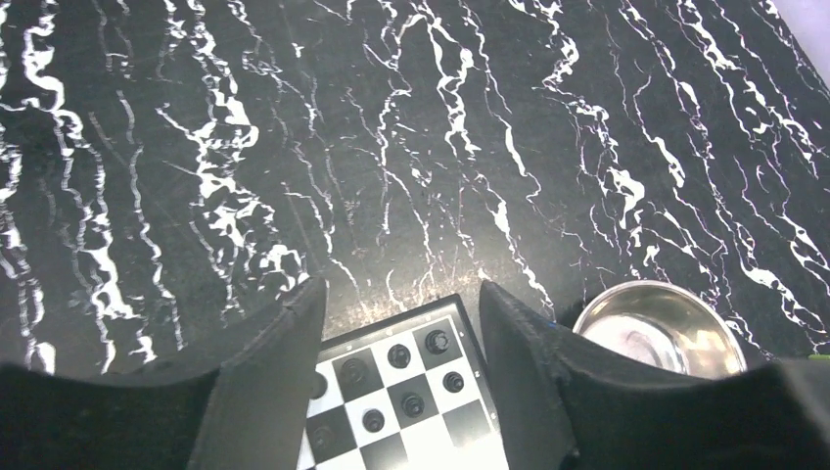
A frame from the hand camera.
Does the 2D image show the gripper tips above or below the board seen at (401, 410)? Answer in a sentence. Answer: The gripper tips appear above the board seen at (401, 410) in the 2D image.
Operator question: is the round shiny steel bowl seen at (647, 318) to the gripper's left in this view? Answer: no
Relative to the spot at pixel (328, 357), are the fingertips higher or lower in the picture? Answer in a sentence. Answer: In the picture, the fingertips appear higher than the spot at pixel (328, 357).
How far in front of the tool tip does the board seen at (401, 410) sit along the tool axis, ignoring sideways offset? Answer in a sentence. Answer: The forward offset of the board from the gripper's fingertips along the gripper's pointing direction is 1.9 cm.
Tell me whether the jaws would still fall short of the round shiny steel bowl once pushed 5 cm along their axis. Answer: yes
